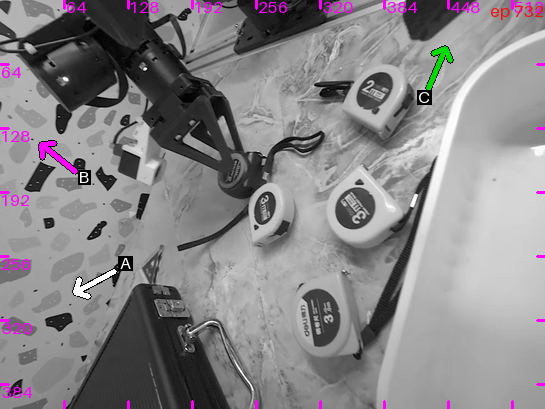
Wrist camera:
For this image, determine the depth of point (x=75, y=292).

56.0cm.

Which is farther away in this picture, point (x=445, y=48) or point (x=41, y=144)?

Point (x=41, y=144).

